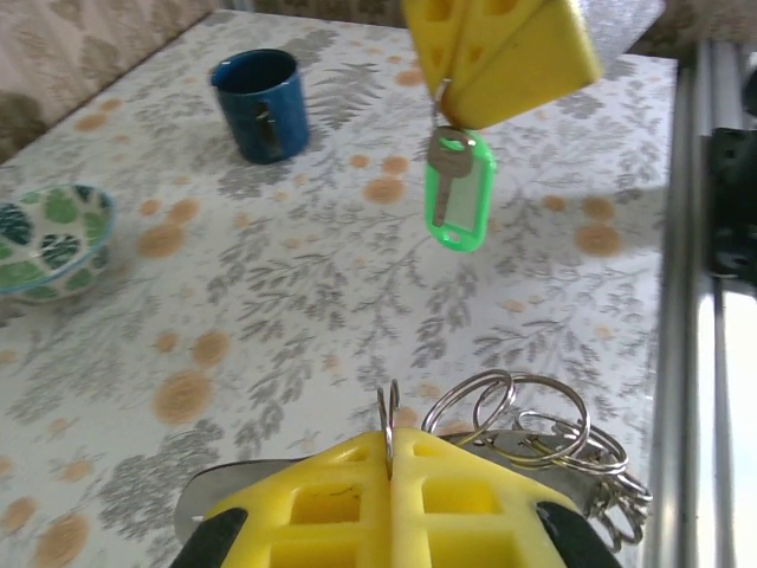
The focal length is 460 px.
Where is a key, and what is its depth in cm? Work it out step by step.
Location: (451, 144)
Opposite edges: (443, 223), (453, 128)
Apparent size = sqrt((453 - 443)^2 + (223 - 128)^2) = 96 px
True size ≈ 2.9 cm
Distance from the camera = focal length * true size / apparent size = 460 * 2.9 / 96 = 13.9 cm
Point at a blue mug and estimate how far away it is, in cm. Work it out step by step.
Location: (272, 71)
Opposite edges: (226, 118), (301, 93)
Apparent size = sqrt((301 - 226)^2 + (118 - 93)^2) = 79 px
True size ≈ 7.9 cm
Distance from the camera = focal length * true size / apparent size = 460 * 7.9 / 79 = 46.0 cm
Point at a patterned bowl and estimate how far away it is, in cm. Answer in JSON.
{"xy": [56, 230], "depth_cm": 42.3}
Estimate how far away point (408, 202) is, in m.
0.45
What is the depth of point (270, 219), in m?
0.45
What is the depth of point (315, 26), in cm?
70.4
